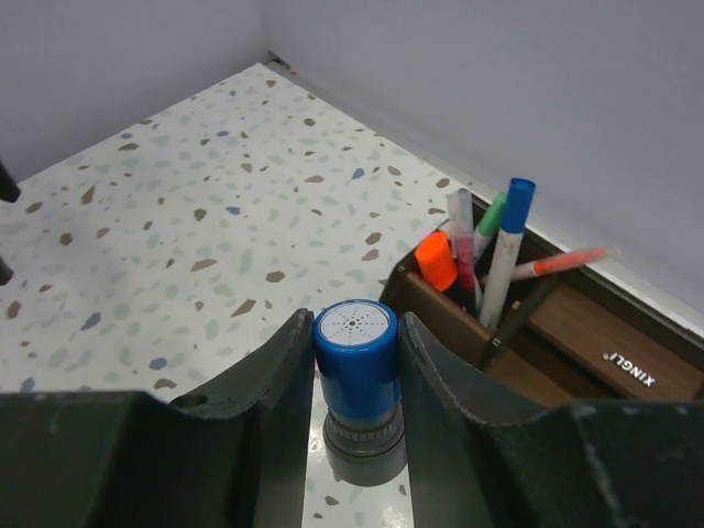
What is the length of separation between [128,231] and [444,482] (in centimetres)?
50.1

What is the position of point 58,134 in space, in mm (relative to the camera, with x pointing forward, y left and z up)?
(566, 400, 180)

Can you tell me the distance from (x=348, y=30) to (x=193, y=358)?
447 mm

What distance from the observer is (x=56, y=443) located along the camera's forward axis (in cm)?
3.2

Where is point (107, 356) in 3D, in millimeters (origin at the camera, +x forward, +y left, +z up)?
(396, 234, -80)

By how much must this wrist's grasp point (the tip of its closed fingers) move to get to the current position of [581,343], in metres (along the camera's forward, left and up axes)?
(0.108, -0.133, -0.026)

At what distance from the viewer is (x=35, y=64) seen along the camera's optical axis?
0.509m

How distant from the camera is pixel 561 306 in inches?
10.67

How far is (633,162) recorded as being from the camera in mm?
392

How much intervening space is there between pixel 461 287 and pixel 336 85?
0.459 metres

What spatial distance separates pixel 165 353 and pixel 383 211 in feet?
0.882

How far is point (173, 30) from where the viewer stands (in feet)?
1.954

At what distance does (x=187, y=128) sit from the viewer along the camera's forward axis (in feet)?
1.930

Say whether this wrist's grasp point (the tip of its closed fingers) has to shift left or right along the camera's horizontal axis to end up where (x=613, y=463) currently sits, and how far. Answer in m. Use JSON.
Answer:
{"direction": "right", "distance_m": 0.020}

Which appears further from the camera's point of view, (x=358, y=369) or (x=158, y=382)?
(x=158, y=382)

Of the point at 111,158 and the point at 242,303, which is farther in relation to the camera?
the point at 111,158

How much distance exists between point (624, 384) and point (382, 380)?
182 millimetres

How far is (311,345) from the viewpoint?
0.429 ft

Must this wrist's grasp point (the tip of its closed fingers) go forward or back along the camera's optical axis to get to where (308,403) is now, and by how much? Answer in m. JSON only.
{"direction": "back", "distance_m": 0.023}

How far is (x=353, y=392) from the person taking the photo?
134 millimetres

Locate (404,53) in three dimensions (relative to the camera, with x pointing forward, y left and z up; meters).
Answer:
(0.513, -0.052, 0.259)

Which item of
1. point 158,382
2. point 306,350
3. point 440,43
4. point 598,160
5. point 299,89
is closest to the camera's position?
point 306,350

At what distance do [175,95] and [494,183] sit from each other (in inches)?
19.16

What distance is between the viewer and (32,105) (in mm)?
530

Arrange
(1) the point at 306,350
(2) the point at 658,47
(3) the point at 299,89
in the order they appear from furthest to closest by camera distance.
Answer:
(3) the point at 299,89
(2) the point at 658,47
(1) the point at 306,350

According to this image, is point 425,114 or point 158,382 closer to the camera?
point 158,382

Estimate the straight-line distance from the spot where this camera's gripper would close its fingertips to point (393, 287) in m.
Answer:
0.147
